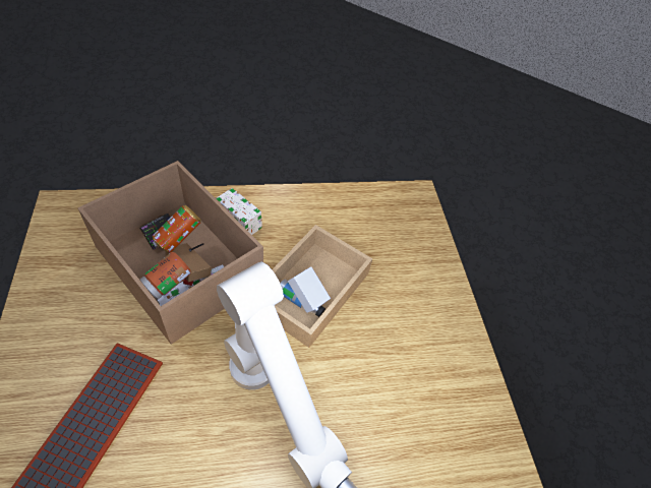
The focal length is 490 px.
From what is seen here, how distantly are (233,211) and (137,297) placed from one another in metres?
0.36

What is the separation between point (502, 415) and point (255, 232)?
33.57 inches

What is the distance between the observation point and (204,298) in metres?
1.22

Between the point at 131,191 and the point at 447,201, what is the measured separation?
172.5 centimetres

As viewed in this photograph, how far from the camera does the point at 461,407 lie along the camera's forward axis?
3.996 feet

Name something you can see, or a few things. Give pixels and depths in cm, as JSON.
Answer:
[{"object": "jar", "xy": [165, 276], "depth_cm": 118.3}, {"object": "box", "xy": [241, 209], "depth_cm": 144.3}]

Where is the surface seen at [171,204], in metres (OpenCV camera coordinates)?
(-0.476, -0.121, 1.500)

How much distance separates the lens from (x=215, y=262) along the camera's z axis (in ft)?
4.62

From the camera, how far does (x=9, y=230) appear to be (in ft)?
7.31

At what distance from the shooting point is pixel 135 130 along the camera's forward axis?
271.2 centimetres

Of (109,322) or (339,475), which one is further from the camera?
(109,322)

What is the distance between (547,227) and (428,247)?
133.9cm

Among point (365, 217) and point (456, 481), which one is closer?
point (456, 481)

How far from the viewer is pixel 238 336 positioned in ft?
3.40

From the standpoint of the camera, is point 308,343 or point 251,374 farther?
point 308,343

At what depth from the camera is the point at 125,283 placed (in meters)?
1.31

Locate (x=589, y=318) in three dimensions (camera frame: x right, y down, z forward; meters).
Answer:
(1.210, 0.343, 2.229)

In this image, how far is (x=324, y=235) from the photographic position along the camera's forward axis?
1.42m
